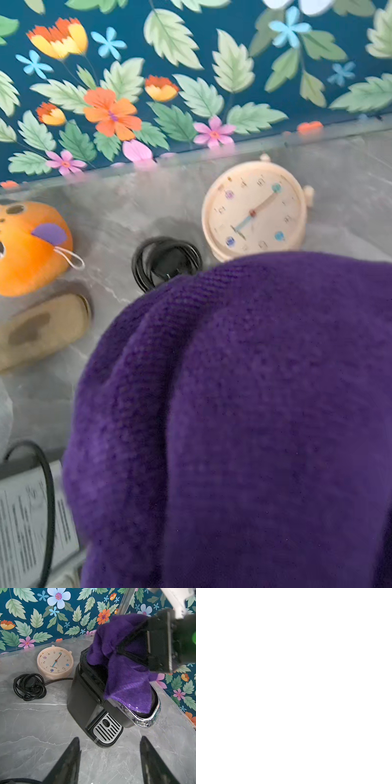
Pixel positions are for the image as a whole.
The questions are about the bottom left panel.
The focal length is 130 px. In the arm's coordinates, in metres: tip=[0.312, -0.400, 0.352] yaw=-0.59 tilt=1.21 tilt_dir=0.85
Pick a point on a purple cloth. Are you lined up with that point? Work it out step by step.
Purple cloth: pixel (125, 665)
Spot straight below the gripper: (69, 776)
Offset right in the picture ≈ 0.028 m
Offset up in the picture ≈ 0.102 m
Picture right, in the arm's axes = (cos(yaw), sin(yaw)) = (cos(-0.59), sin(-0.59)) = (0.831, -0.556)
Picture up, in the arm's axes = (-sin(yaw), cos(yaw)) = (0.556, 0.831)
Move = offset right * picture right + offset up * picture up = 0.028 * (0.831, -0.556) + 0.102 * (0.556, 0.831) = (0.080, 0.069) m
Goal = tip + move = (0.312, -0.400) + (0.080, 0.069) = (0.392, -0.331) m
Length of the move = sqrt(0.080^2 + 0.069^2) = 0.106 m
Lined up (within 0.02 m)? 0.106 >= 0.02, so no
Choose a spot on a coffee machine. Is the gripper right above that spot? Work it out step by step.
Coffee machine: pixel (82, 693)
Spot straight below the gripper: (69, 776)
Offset right in the picture ≈ -0.015 m, ignoring height (the point only appears right of the landing spot because of the viewpoint)
Offset up in the picture ≈ 0.139 m
Picture right, in the arm's axes = (cos(yaw), sin(yaw)) = (cos(-0.59), sin(-0.59)) = (0.831, -0.556)
Picture up, in the arm's axes = (-sin(yaw), cos(yaw)) = (0.556, 0.831)
Move = offset right * picture right + offset up * picture up = -0.015 * (0.831, -0.556) + 0.139 * (0.556, 0.831) = (0.065, 0.124) m
Goal = tip + move = (0.312, -0.400) + (0.065, 0.124) = (0.377, -0.276) m
Length of the move = sqrt(0.065^2 + 0.124^2) = 0.140 m
Lined up (within 0.02 m)? 0.140 >= 0.02, so no
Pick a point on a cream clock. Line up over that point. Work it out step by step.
Cream clock: pixel (55, 662)
Spot straight below the gripper: (69, 776)
Offset right in the picture ≈ -0.119 m
Offset up in the picture ≈ 0.308 m
Picture right, in the arm's axes = (cos(yaw), sin(yaw)) = (cos(-0.59), sin(-0.59)) = (0.831, -0.556)
Picture up, in the arm's axes = (-sin(yaw), cos(yaw)) = (0.556, 0.831)
Move = offset right * picture right + offset up * picture up = -0.119 * (0.831, -0.556) + 0.308 * (0.556, 0.831) = (0.072, 0.322) m
Goal = tip + move = (0.312, -0.400) + (0.072, 0.322) = (0.384, -0.078) m
Length of the move = sqrt(0.072^2 + 0.322^2) = 0.330 m
Already lined up (within 0.02 m)? 0.330 >= 0.02, so no
